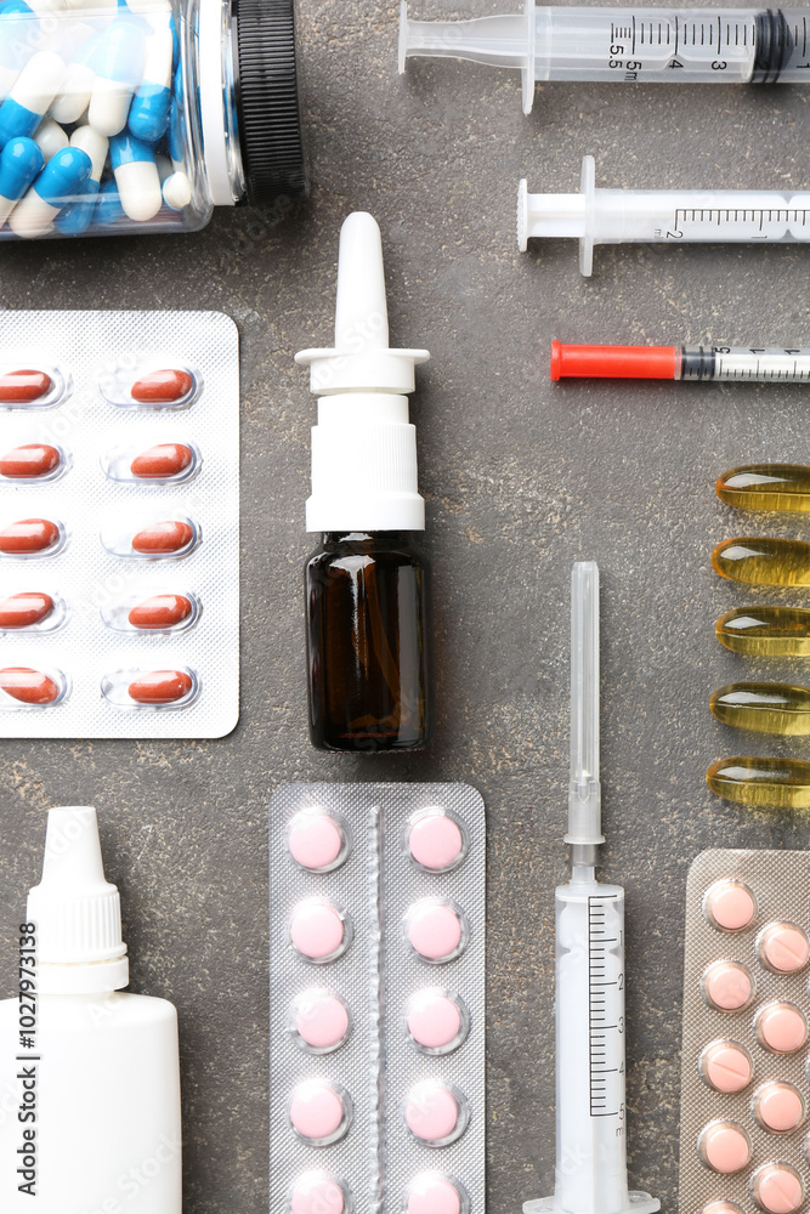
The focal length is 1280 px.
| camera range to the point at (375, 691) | 24.2 centimetres |
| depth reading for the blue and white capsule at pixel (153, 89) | 23.6 centimetres |
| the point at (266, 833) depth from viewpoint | 26.1 centimetres |
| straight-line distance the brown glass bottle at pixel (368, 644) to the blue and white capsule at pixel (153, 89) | 11.0 centimetres |
